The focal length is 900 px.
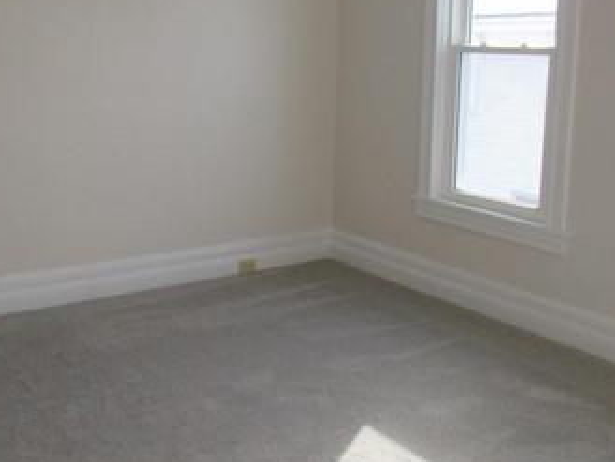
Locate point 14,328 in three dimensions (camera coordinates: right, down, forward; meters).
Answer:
(-1.41, 0.47, 4.24)

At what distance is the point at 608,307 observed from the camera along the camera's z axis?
403 cm

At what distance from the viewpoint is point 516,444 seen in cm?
327

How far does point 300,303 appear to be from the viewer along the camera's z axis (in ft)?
15.5

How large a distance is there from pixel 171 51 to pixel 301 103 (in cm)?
93

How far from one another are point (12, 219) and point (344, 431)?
6.80 ft

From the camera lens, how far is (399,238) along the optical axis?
5.10 metres

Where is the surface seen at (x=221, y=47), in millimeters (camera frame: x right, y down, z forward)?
(-476, -1013, 4892)

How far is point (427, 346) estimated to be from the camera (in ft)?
13.7

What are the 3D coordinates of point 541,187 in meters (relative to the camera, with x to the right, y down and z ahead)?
(1.08, -0.20, 4.24)

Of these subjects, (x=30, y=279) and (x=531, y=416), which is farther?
(x=30, y=279)

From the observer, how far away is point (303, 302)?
477 cm

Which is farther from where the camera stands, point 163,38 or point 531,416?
point 163,38

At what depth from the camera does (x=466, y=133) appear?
15.4ft

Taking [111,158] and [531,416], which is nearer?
[531,416]

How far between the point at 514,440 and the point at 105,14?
2795 millimetres

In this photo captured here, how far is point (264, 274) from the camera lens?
5.24 meters

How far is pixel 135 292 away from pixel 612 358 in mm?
2397

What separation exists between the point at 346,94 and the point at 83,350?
7.37 ft

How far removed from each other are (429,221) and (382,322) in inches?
27.6

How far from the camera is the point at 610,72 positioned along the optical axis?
3849mm
